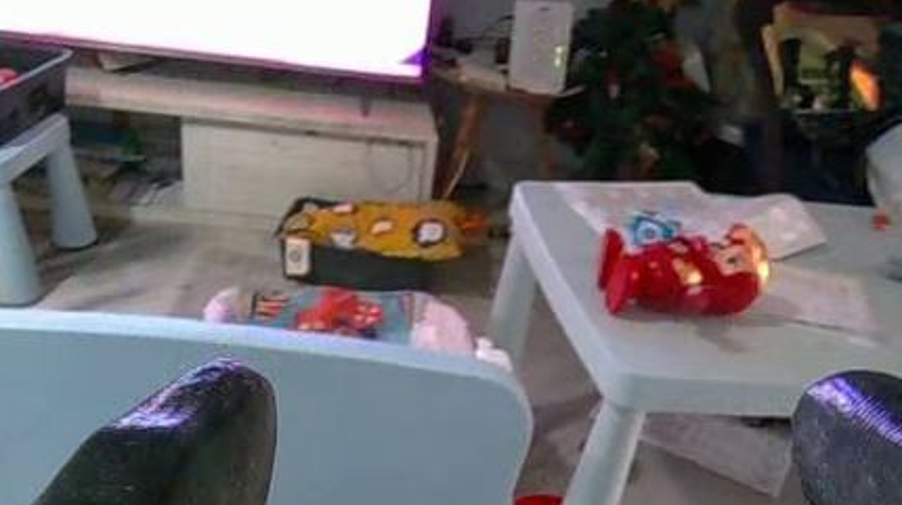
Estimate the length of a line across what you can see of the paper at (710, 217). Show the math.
True span: about 35.9 cm
Edges: (569, 200), (823, 232)
Span in the image = sqrt((823 - 569)^2 + (232 - 200)^2) = 256 px
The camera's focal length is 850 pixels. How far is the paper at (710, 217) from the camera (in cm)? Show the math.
Distance from the camera = focal length * true span / span in the image = 850 * 35.9 / 256 = 119.2 cm
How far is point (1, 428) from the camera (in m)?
0.51
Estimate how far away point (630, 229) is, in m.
1.01
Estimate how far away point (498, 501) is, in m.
0.55
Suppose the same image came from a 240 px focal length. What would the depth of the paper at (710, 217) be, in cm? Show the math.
Distance from the camera = focal length * true span / span in the image = 240 * 35.9 / 256 = 33.7 cm
